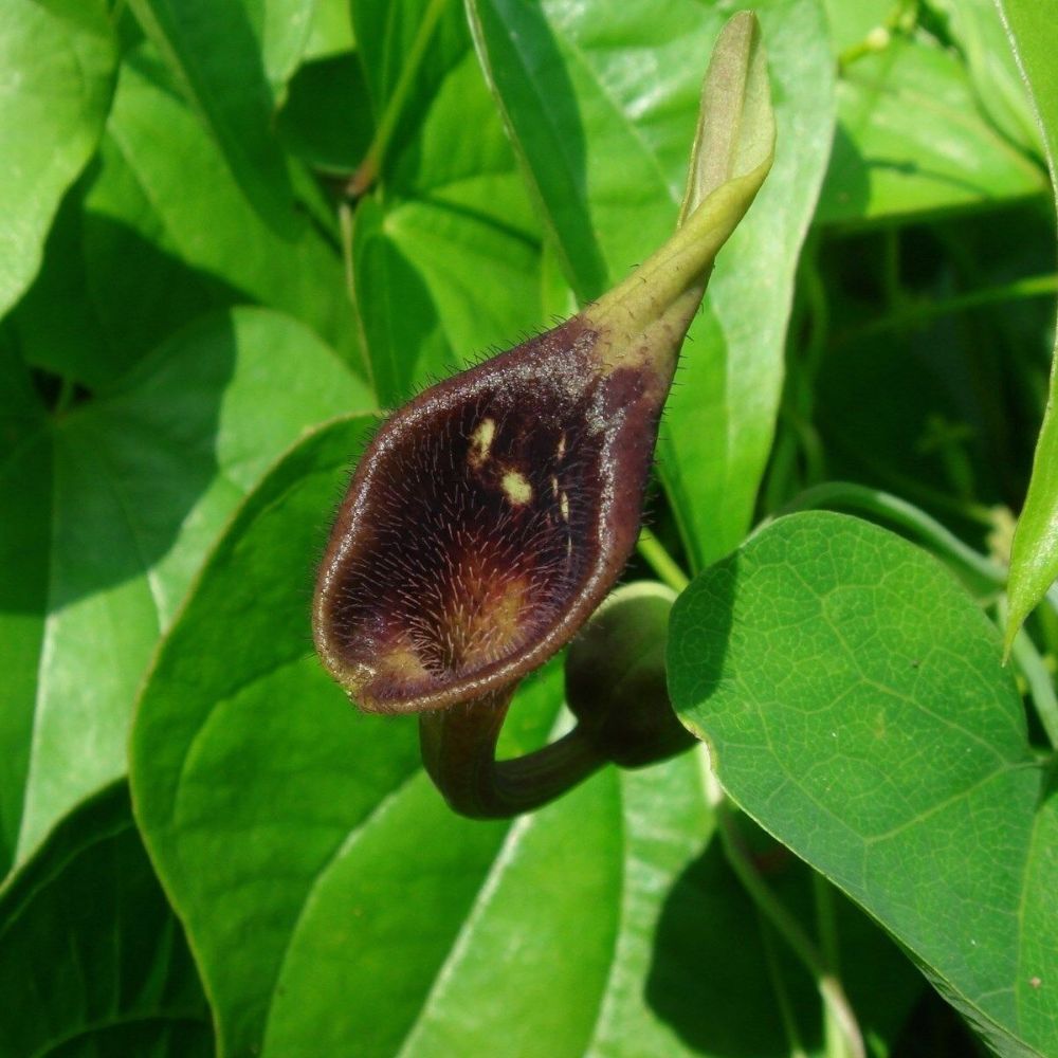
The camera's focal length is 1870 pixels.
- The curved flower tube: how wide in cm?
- 1.6 centimeters
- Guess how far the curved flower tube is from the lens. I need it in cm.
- 11.5 centimeters
